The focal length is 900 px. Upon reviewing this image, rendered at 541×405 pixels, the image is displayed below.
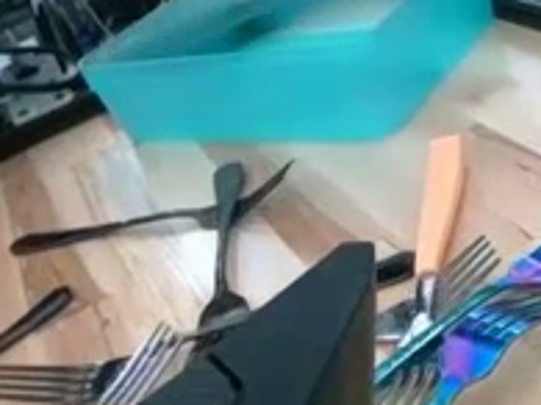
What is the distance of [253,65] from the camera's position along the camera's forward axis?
545mm

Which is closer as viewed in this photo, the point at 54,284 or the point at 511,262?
the point at 511,262

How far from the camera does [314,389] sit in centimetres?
7.3

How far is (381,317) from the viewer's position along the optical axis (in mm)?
390

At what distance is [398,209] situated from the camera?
45.9 cm

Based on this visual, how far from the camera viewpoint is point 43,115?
2.506 ft

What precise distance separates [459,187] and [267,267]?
4.11 inches

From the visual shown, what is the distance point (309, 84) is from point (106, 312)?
0.561 feet

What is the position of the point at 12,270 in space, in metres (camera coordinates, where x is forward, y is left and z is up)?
(0.572, 0.153, -0.040)

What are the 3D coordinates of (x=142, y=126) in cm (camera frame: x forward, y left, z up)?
(65.3, 8.8, 5.5)

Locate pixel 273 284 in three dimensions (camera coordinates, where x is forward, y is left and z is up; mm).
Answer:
(447, -3, -39)

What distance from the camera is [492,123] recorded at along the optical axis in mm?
500

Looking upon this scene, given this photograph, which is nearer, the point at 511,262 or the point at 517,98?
the point at 511,262

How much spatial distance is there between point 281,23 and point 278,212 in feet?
0.962

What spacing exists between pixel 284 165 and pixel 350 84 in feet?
0.229

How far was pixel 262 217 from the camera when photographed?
50.6 centimetres

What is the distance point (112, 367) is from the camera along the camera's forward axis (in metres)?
0.439

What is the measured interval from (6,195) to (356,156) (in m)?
0.288

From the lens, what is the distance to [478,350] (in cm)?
32.1

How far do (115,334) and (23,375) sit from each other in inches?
1.87
